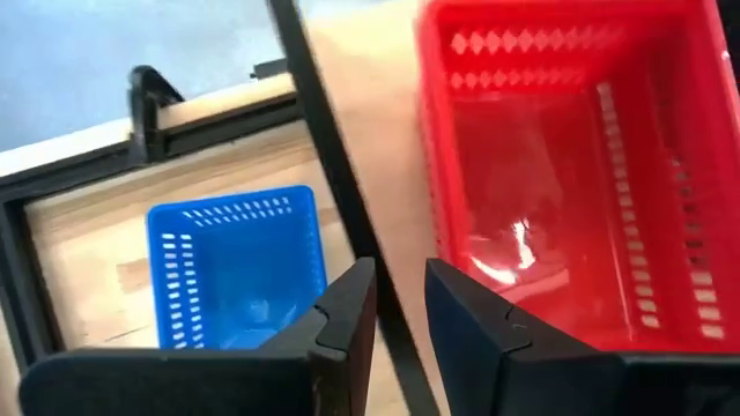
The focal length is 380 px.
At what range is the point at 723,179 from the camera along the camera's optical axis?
145 mm

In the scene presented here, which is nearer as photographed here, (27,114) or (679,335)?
(679,335)

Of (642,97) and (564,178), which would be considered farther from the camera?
(564,178)

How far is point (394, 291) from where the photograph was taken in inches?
5.79

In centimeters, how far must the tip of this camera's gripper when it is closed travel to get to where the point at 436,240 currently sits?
7.6

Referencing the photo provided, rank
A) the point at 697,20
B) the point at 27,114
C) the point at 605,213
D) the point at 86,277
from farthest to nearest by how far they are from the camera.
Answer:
1. the point at 27,114
2. the point at 86,277
3. the point at 605,213
4. the point at 697,20

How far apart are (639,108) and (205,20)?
4.410 ft

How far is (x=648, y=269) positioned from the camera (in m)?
0.18

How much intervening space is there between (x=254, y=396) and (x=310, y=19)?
0.19m

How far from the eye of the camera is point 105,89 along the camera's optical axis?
3.721ft

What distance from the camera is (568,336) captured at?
63 millimetres

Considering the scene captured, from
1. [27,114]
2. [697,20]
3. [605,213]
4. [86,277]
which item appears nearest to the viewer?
[697,20]

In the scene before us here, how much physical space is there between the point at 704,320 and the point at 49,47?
1.58m

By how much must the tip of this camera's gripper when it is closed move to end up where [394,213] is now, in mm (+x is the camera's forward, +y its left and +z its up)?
(72, -1, 18)

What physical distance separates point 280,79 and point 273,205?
4.49 inches

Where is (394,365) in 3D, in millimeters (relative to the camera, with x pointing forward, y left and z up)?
(144, -9, -59)

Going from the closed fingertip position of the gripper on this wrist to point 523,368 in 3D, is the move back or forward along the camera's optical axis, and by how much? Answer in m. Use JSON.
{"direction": "back", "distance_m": 0.057}

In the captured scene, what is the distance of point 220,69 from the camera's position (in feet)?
3.87

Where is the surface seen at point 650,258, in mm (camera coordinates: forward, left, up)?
(181, -136, -23)

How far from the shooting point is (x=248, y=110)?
308 millimetres

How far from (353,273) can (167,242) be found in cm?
22.7

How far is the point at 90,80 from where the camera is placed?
1.13m

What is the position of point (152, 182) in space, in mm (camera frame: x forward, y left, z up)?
(309, 184, 24)

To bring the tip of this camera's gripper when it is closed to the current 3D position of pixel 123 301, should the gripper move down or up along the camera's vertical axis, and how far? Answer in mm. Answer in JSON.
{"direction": "down", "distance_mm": 53}

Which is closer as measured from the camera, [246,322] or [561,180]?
[561,180]

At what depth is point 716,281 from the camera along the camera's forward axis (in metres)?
0.15
